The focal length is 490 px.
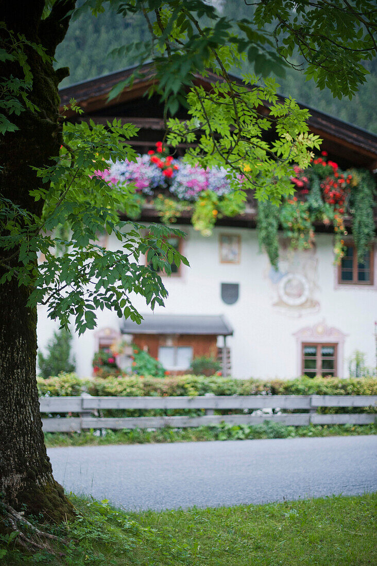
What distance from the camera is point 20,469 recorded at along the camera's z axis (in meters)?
4.03

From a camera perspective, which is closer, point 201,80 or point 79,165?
point 79,165

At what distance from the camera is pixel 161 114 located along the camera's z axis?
1468cm

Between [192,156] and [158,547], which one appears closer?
[158,547]

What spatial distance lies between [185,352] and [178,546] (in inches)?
367

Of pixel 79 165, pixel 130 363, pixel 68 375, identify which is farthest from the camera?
pixel 130 363

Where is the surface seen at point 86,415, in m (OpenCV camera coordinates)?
(-1.93, 2.51, 9.33)

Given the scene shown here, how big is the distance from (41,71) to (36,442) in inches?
133

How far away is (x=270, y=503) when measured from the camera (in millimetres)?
5605

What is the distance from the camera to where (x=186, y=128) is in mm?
6422

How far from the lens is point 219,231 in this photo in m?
14.1

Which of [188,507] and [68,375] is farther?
[68,375]

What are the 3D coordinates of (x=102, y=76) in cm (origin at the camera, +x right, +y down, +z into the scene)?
(-224, -535, 1276)

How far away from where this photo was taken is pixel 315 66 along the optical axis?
416 cm

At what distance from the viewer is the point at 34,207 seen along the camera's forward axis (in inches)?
175

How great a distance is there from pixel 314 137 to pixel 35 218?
9.59 ft

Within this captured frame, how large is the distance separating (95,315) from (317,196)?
11.2 metres

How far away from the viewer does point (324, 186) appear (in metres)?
13.7

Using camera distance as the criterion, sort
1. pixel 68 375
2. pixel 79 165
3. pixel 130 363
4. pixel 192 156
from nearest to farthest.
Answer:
pixel 79 165 → pixel 192 156 → pixel 68 375 → pixel 130 363

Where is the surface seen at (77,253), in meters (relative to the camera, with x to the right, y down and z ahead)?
(-0.86, -0.23, 3.81)

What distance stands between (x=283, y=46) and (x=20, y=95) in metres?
2.40

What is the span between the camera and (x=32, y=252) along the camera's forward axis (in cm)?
363

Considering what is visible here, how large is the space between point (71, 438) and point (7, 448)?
5.20 m
